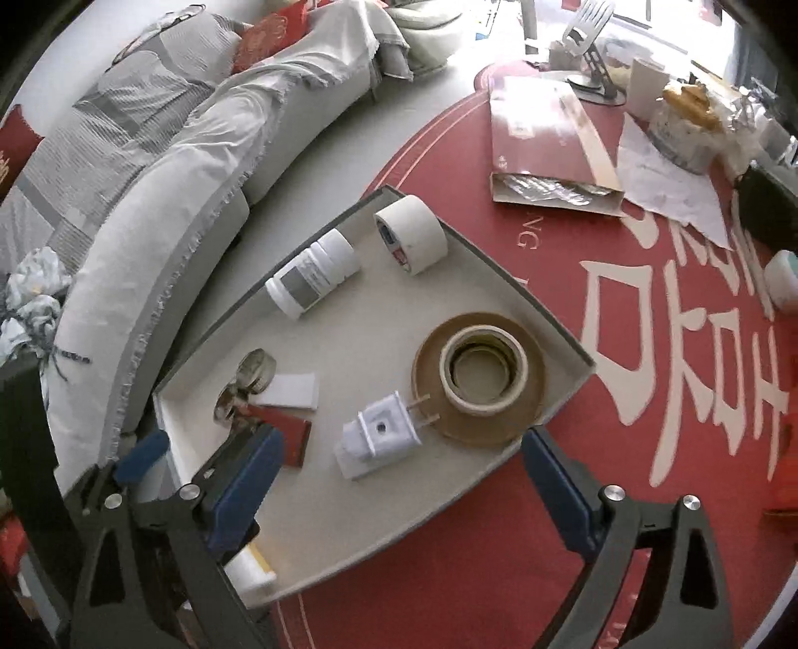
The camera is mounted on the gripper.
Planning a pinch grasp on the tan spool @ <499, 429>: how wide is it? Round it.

approximately 0.08 metres

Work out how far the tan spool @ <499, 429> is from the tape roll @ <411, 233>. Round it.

approximately 0.13 metres

